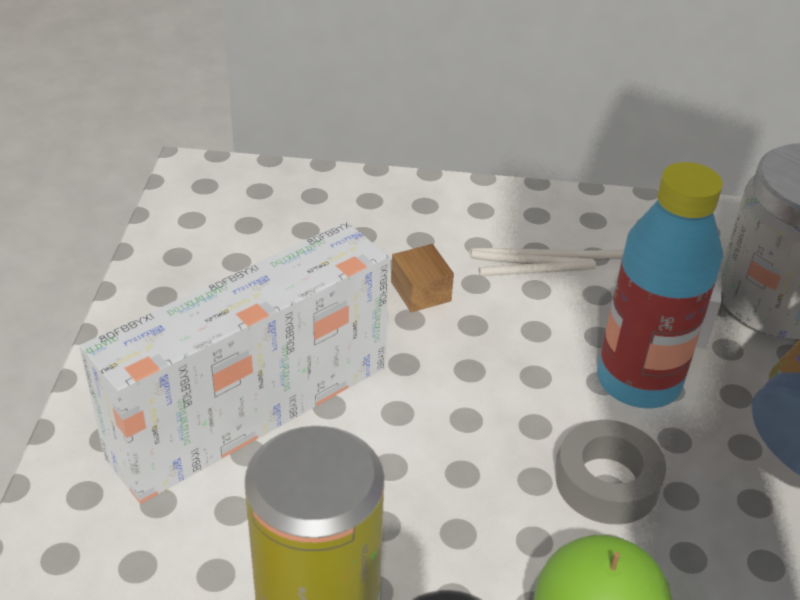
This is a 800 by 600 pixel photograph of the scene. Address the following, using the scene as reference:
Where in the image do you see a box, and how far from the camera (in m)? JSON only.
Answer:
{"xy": [237, 358], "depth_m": 0.547}

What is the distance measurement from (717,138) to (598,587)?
661mm

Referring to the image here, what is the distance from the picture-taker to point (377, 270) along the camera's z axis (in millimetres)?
582

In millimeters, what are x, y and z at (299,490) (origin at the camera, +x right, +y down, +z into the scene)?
(-37, 71, 405)

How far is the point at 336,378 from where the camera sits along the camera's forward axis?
61.3 cm

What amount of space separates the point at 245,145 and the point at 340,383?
52.6 cm

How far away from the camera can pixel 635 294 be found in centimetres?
57.7

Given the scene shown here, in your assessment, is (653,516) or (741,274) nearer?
(653,516)

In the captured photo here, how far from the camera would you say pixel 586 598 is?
0.469m

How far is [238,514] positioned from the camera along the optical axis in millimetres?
559

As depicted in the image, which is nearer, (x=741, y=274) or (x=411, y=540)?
(x=411, y=540)

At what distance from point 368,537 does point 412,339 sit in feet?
0.838

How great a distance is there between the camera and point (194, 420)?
55.2cm

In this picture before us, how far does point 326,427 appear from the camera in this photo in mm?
428

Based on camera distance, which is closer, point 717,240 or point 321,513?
point 321,513

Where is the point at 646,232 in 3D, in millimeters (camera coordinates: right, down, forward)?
(127, -35, 562)

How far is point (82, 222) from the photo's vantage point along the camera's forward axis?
1742 millimetres

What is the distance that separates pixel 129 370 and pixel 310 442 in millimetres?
131
